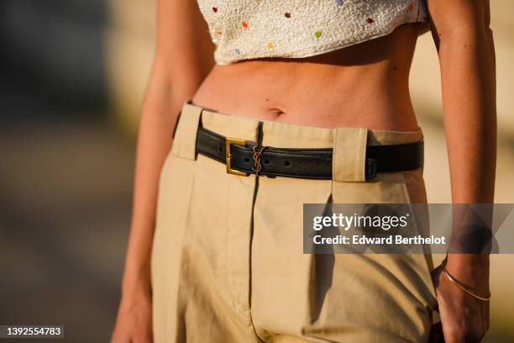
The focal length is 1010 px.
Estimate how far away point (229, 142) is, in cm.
111.5
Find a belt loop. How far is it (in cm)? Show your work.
Pixel: (186, 132)
Opposite edges: (182, 157), (191, 104)
Size in pixels = sqrt((191 - 182)^2 + (157 - 104)^2) = 54 px
Real size: about 6.3 cm
Distance = focal length * real size / size in pixels = 1010 * 6.3 / 54 = 117.8 cm
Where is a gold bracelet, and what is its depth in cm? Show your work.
Pixel: (462, 285)
Opposite edges: (441, 266), (487, 300)
Size in pixels = sqrt((487 - 441)^2 + (300 - 266)^2) = 57 px
Real size: about 5.9 cm
Distance = focal length * real size / size in pixels = 1010 * 5.9 / 57 = 104.5 cm
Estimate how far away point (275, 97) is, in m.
1.127
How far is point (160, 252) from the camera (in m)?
1.218
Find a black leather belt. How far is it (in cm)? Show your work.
Pixel: (301, 158)
Opposite edges: (196, 150), (422, 163)
Size in pixels = sqrt((422 - 196)^2 + (163 - 150)^2) = 226 px
Real size: about 24.2 cm
Distance = focal length * real size / size in pixels = 1010 * 24.2 / 226 = 108.2 cm
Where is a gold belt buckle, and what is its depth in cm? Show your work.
Pixel: (229, 155)
Opposite edges: (232, 138), (234, 174)
Size in pixels = sqrt((234 - 232)^2 + (174 - 138)^2) = 36 px
Real size: about 4.0 cm
Distance = focal length * real size / size in pixels = 1010 * 4.0 / 36 = 112.2 cm
